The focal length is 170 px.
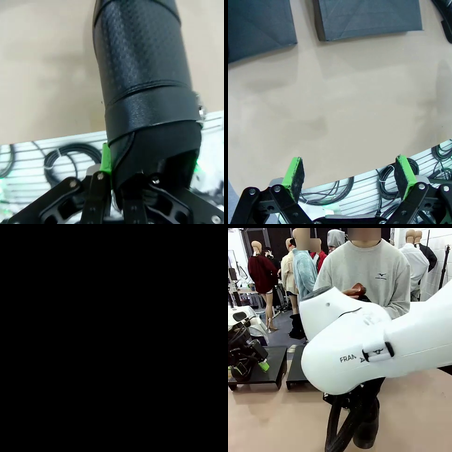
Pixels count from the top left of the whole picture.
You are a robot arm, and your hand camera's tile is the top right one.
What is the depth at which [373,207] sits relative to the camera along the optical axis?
1.955 ft

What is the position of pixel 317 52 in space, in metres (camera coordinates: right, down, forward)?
(-0.047, -0.123, 0.332)

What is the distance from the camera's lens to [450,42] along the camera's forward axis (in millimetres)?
386

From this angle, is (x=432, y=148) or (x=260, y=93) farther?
(x=432, y=148)

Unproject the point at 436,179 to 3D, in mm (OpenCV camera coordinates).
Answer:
(423, 297, 611)

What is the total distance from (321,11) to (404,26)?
168 millimetres

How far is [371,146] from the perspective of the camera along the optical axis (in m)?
0.39

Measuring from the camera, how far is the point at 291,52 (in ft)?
1.06

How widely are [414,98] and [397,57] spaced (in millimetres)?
110

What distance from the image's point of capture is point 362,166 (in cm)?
39.5

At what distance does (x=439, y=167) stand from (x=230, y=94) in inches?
31.64

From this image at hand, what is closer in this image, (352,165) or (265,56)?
(265,56)

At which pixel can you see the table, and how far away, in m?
[335, 107], 0.359 m

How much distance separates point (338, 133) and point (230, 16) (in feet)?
1.07

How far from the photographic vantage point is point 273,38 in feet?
0.83

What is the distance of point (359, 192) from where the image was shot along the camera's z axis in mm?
571

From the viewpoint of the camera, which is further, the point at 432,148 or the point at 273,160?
the point at 432,148

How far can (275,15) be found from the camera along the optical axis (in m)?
0.24
